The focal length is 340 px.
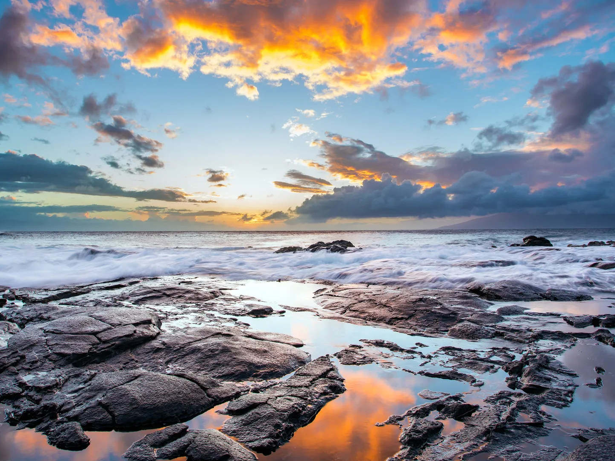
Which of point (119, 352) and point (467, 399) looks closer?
point (467, 399)

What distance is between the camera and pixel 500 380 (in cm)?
396

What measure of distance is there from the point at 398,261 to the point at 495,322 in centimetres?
791

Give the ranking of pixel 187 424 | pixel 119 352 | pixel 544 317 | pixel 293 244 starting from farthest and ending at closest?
pixel 293 244 > pixel 544 317 > pixel 119 352 > pixel 187 424

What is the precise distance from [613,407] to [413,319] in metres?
3.13

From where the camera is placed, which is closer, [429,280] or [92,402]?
[92,402]

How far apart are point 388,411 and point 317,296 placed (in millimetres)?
5473

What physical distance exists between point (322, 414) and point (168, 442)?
53.7 inches

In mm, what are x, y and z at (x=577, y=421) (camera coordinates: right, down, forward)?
(2380, 1705, 3148)

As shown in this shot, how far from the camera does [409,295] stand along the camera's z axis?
7.79m

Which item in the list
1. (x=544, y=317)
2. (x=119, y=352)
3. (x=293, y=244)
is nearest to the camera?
(x=119, y=352)

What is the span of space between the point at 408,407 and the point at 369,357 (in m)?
1.28

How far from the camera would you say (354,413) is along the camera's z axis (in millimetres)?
3221

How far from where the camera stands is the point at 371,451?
2.69 meters

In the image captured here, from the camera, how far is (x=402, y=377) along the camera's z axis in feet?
13.1

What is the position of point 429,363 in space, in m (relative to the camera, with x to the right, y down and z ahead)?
(1.56, 1.72, 4.45)

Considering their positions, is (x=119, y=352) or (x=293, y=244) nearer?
(x=119, y=352)

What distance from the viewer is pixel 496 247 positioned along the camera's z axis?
25432mm

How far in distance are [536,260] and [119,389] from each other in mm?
18230

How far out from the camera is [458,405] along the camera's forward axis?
3.27 metres

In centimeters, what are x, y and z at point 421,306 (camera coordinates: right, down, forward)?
(224, 153, 687)

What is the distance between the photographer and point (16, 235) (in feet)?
177
